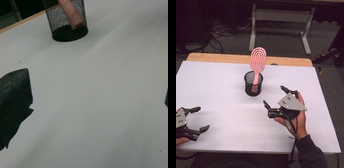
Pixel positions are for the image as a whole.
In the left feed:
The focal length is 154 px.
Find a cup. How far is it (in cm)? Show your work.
Position in the image: (66, 19)
Endpoints: (48, 20), (85, 15)
Apparent size = √((85 − 48)² + (20 − 15)²) = 37 px
True size ≈ 7.6 cm
Distance = focal length × true size ÷ apparent size = 154 × 7.6 ÷ 37 = 31.6 cm
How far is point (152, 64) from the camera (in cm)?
23.2
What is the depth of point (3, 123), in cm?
7.1
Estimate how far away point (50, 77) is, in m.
0.24
